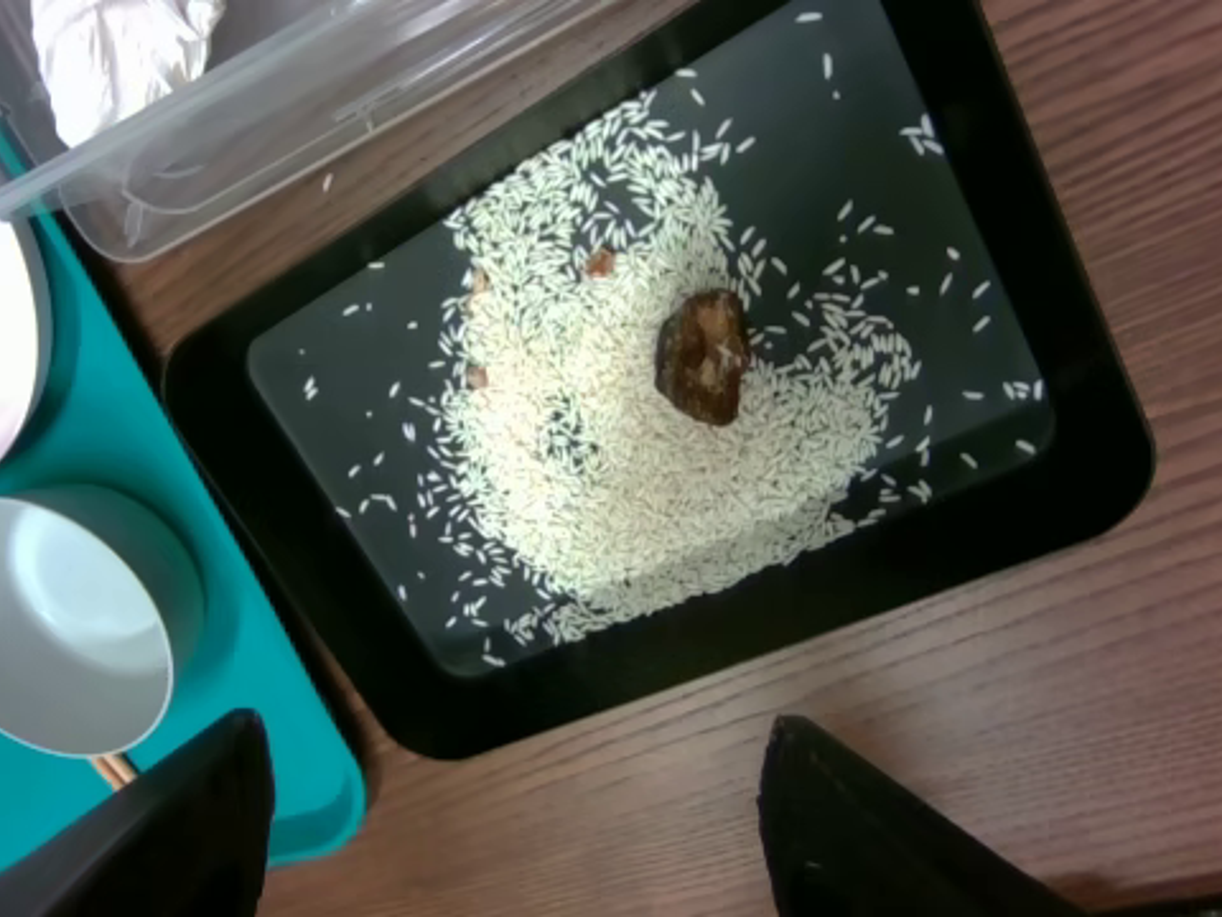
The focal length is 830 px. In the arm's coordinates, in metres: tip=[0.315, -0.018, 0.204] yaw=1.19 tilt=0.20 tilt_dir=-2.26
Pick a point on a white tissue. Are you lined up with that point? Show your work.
White tissue: pixel (120, 47)
Where the gripper would land: (627, 344)
Error right in the image ≈ -0.152 m
Error up in the image ≈ 0.093 m
Image right, in the arm's axes = (cos(yaw), sin(yaw)) = (cos(1.19), sin(1.19)) = (0.372, 0.928)
Image up, in the arm's axes = (-sin(yaw), cos(yaw)) = (-0.928, 0.372)
Move = error right × image right + error up × image up = -0.152 × (0.372, 0.928) + 0.093 × (-0.928, 0.372) = (-0.143, -0.106) m
Target = tip + move = (0.315, -0.018) + (-0.143, -0.106) = (0.172, -0.124) m
Length of the move = √((-0.143)² + (-0.106)²) = 0.178 m
Lined up (within 0.02 m)? 0.178 ≥ 0.02, so no
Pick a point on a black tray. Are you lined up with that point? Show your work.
Black tray: pixel (278, 444)
Where the gripper would land: (627, 344)
Error right in the image ≈ -0.134 m
Error up in the image ≈ -0.046 m
Image right, in the arm's axes = (cos(yaw), sin(yaw)) = (cos(1.19), sin(1.19)) = (0.372, 0.928)
Image up, in the arm's axes = (-sin(yaw), cos(yaw)) = (-0.928, 0.372)
Move = error right × image right + error up × image up = -0.134 × (0.372, 0.928) + (-0.046) × (-0.928, 0.372) = (-0.007, -0.141) m
Target = tip + move = (0.315, -0.018) + (-0.007, -0.141) = (0.308, -0.159) m
Length of the move = √((-0.007)² + (-0.141)²) = 0.141 m
Lined up (within 0.02 m)? 0.141 ≥ 0.02, so no
